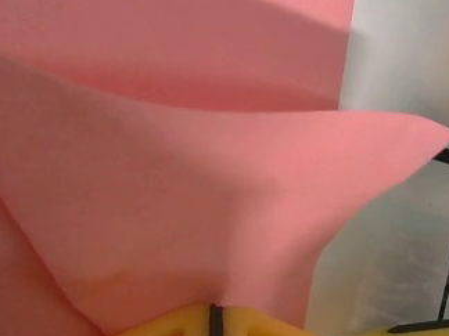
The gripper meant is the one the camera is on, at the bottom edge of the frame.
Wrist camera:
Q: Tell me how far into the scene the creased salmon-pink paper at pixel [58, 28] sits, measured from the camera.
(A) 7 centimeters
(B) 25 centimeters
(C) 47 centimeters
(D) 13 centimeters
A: A
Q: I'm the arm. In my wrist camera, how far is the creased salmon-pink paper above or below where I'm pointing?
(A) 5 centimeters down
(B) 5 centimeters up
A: B
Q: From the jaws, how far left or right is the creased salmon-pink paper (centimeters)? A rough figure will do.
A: 2 centimeters left
